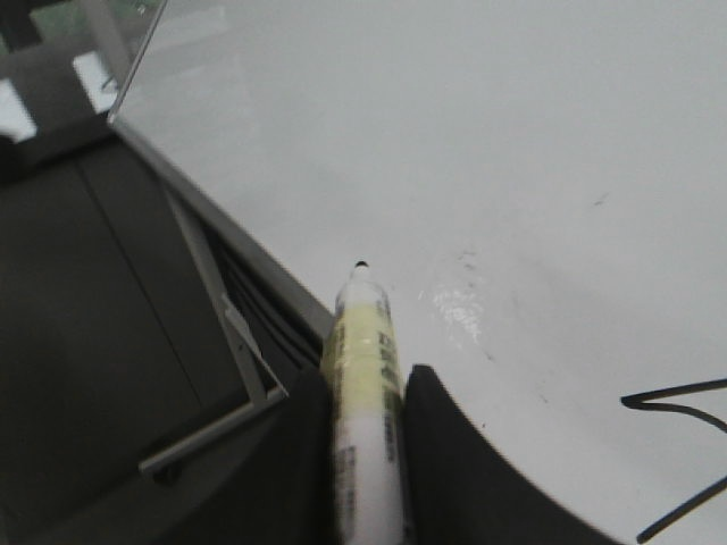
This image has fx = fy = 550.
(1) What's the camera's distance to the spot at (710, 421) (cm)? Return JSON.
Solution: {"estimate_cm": 23.8}
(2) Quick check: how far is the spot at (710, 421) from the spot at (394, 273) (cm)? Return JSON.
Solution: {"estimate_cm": 19.5}
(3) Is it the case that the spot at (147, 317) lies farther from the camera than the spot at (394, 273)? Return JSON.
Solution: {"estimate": true}
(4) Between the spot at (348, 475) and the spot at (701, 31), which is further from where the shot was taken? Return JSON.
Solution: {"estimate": "spot at (701, 31)"}
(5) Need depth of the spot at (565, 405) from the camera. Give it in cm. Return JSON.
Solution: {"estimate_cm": 27.7}
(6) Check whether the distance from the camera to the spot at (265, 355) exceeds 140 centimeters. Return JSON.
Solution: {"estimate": false}
